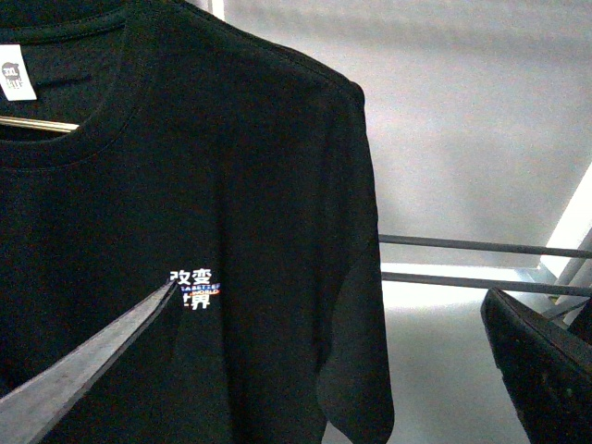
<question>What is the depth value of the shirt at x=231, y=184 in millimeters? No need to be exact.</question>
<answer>It's roughly 261 mm from the lens.</answer>
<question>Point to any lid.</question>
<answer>I can't see the lid here.</answer>
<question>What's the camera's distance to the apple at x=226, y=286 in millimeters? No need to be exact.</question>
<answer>There isn't an apple in this view.</answer>
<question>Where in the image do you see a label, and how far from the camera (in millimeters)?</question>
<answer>x=16, y=73, 235 mm</answer>
